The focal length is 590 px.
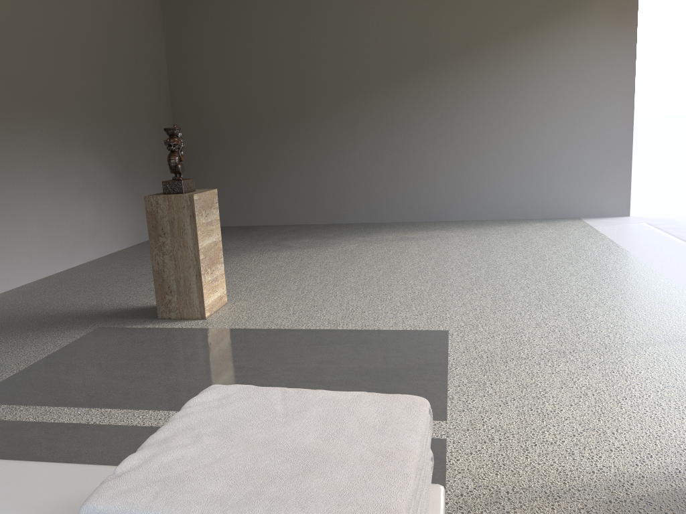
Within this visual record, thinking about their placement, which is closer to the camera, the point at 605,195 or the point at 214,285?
the point at 214,285

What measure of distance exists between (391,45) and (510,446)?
5170 millimetres

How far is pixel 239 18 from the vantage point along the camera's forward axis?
21.1 ft

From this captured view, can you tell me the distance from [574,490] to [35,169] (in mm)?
4380

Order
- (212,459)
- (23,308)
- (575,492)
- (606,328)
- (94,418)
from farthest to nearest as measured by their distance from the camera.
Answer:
(23,308) > (606,328) > (94,418) > (575,492) > (212,459)

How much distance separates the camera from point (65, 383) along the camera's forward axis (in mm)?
2497

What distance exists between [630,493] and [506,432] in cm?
42

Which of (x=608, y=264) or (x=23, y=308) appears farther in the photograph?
(x=608, y=264)

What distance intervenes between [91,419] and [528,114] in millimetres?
5242

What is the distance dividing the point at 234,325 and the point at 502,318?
1.40 metres

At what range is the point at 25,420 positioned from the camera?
2172mm

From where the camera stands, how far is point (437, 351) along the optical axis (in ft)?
8.66

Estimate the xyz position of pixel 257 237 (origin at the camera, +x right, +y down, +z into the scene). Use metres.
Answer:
(-0.87, -0.14, 6.02)

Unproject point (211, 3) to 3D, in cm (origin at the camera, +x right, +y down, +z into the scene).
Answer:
(-143, -269, 644)

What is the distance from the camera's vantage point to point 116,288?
4153mm

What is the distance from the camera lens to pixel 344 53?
248 inches

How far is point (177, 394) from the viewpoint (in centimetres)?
233

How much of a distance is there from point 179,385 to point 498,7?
5132 millimetres

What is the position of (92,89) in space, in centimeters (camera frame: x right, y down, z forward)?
(-223, -144, 529)

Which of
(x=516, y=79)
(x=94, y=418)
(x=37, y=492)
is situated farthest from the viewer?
(x=516, y=79)

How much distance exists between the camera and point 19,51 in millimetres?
4403

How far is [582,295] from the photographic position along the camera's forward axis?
3.39m

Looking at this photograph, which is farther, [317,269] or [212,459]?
[317,269]
